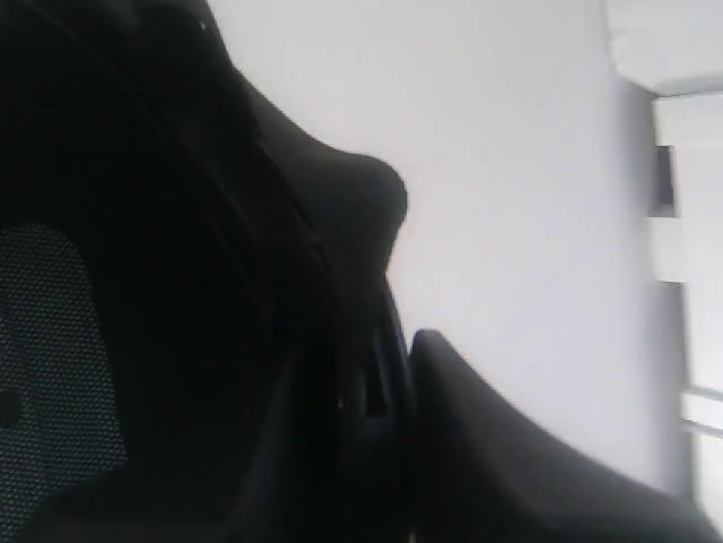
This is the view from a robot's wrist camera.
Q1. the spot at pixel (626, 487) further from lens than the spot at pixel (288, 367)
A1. no

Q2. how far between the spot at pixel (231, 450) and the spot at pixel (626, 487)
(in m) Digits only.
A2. 0.046

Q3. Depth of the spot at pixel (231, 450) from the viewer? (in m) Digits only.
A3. 0.069

